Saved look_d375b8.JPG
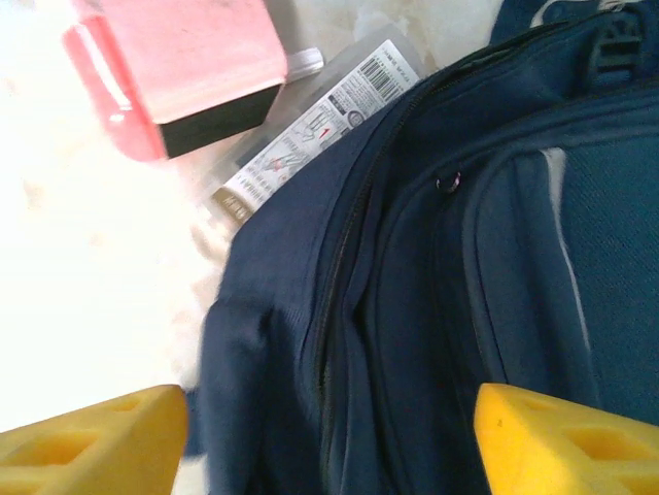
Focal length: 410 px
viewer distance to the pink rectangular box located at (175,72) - 12.3 centimetres.
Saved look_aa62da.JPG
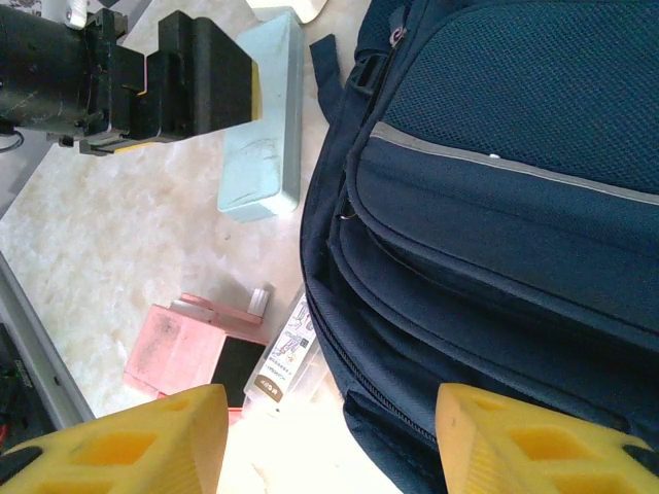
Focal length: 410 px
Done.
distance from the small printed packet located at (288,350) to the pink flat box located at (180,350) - 6.9 centimetres.
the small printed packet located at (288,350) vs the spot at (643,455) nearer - The spot at (643,455).
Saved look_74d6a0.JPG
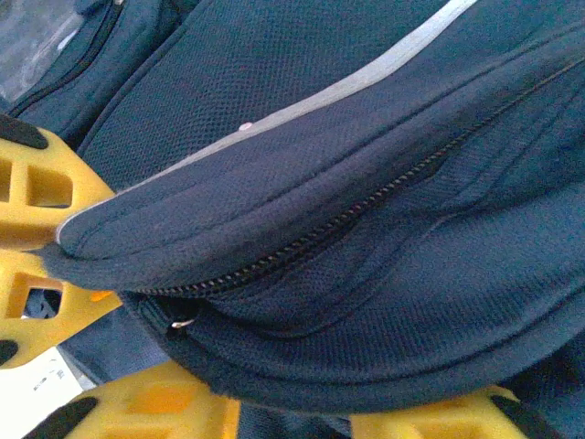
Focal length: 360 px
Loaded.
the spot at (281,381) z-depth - 6.6 centimetres.
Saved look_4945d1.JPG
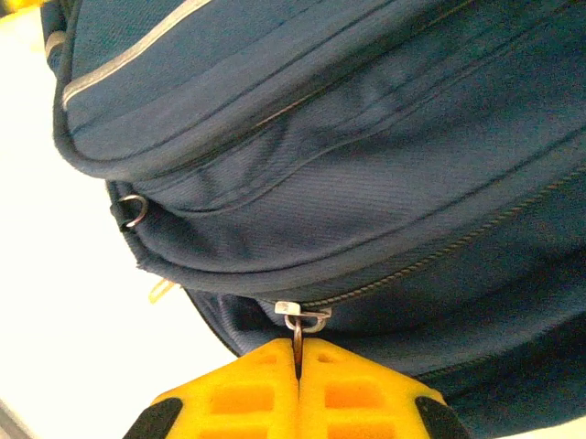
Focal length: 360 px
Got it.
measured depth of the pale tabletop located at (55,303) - 29.1 centimetres.
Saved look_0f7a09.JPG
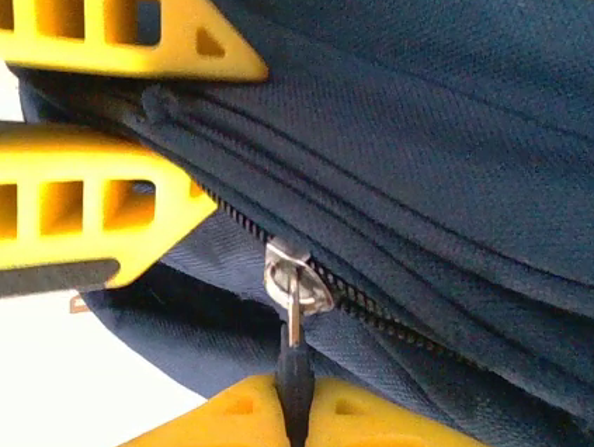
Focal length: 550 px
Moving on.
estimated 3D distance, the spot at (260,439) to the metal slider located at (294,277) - 2.9 centimetres.
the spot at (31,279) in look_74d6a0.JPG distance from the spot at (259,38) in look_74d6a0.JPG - 11.5 centimetres.
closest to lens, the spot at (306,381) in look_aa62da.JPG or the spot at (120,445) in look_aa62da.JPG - The spot at (120,445) in look_aa62da.JPG.
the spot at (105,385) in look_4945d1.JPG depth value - 25.5 centimetres.
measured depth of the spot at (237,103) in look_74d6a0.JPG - 13.6 centimetres.
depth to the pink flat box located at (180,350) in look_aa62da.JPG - 25.8 centimetres.
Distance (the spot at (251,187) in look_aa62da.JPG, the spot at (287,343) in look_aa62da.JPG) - 12.6 centimetres.
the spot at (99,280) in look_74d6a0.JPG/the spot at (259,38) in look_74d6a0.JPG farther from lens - The spot at (259,38) in look_74d6a0.JPG.
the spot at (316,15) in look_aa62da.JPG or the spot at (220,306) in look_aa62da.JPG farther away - The spot at (316,15) in look_aa62da.JPG.
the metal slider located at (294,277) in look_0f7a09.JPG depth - 9.3 centimetres.
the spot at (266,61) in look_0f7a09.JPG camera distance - 11.2 centimetres.
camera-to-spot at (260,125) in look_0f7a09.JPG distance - 10.2 centimetres.
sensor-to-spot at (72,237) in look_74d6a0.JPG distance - 8.3 centimetres.
